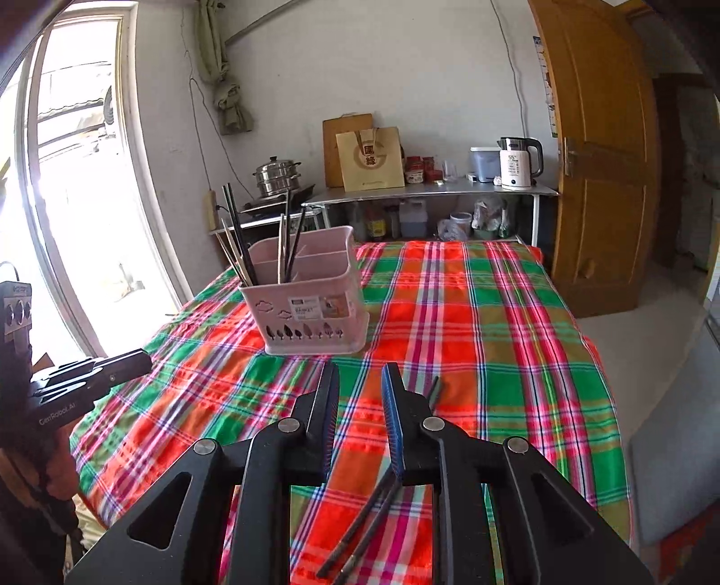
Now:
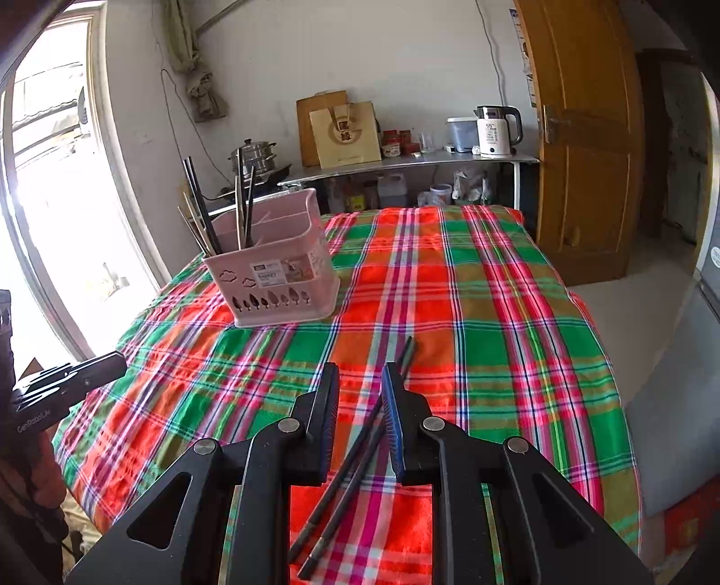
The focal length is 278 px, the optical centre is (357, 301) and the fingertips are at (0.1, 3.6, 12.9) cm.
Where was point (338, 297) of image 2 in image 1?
[368, 332]
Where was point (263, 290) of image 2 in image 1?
[298, 323]
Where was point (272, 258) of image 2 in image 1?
[310, 294]
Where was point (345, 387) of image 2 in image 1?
[376, 422]
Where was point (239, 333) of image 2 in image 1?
[270, 360]
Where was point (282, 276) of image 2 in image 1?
[318, 312]
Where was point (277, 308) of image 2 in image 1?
[310, 340]
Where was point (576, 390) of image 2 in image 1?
[582, 430]
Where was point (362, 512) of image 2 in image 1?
[390, 533]
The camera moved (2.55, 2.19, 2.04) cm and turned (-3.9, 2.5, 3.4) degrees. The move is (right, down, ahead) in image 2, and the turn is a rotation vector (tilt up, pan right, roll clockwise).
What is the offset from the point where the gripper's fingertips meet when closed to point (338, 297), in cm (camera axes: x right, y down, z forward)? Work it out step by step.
Match in image 1: (368, 332)
Lens distortion: small
With the camera's turn undone = (368, 332) rotated by (3.9, -2.5, -3.4) degrees = (357, 313)
Shift in x = 357 - 338 = 19 px
Pixels from centre = 357 - 357 = 0 px
Depth = (focal length * move right - pixels from centre * move ahead) / shift = (278 * 2.55 - 0 * 2.04) / 19 = (708.9 - 0) / 19 = 708.9 / 19 = 37.3 cm
Right of the camera ~ -2.7 cm
Down from the camera ~ -0.6 cm
Offset = (right, down, depth) - fingertips = (-2.7, -0.6, 37.3) - (0.1, 3.6, 12.9) = (-2.8, -4.2, 24.4) cm
Between the fingers? no
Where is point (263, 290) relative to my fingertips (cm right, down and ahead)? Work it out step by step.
Match in image 1: (298, 323)
Lens distortion: too large to triangulate
Depth ~ 32.4 cm
Right of the camera ~ -11.5 cm
Down from the camera ~ -1.4 cm
Offset = (right, down, depth) - fingertips = (-11.5, -1.4, 32.4) - (0.1, 3.6, 12.9) = (-11.6, -5.0, 19.5) cm
Between the fingers? no
